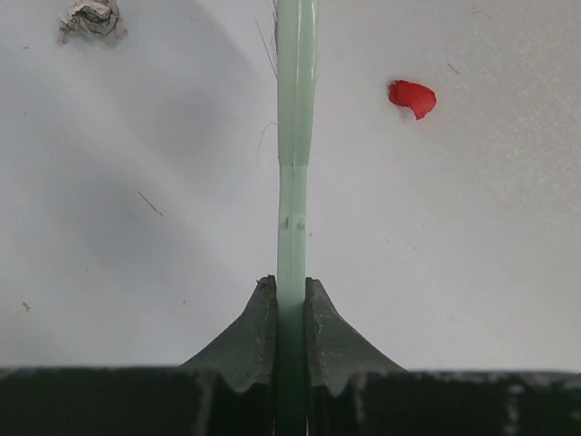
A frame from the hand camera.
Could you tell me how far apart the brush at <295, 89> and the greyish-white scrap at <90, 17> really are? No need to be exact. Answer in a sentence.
The direct distance between the brush at <295, 89> and the greyish-white scrap at <90, 17> works out to 0.26 m.
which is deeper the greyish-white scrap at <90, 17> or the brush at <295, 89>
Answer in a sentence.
Given the greyish-white scrap at <90, 17> and the brush at <295, 89>, the farther one from the lens is the greyish-white scrap.
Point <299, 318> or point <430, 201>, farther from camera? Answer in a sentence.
Looking at point <299, 318> and point <430, 201>, the one further back is point <430, 201>.
